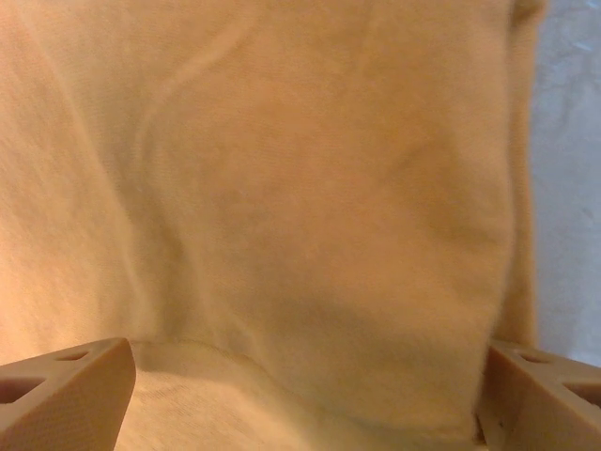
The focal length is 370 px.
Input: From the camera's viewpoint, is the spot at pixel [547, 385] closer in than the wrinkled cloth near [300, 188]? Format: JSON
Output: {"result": true}
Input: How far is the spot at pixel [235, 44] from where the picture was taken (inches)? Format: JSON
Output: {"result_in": 3.7}
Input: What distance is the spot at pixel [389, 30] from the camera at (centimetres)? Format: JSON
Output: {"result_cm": 8.7}
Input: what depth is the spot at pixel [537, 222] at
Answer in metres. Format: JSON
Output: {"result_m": 0.086}
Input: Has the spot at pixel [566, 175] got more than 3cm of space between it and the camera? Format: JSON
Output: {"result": true}
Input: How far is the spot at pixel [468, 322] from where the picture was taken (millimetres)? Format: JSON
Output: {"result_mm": 91}
